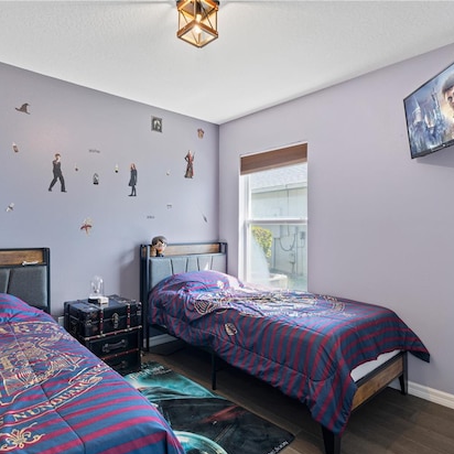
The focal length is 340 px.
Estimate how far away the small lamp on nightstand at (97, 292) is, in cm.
337.7
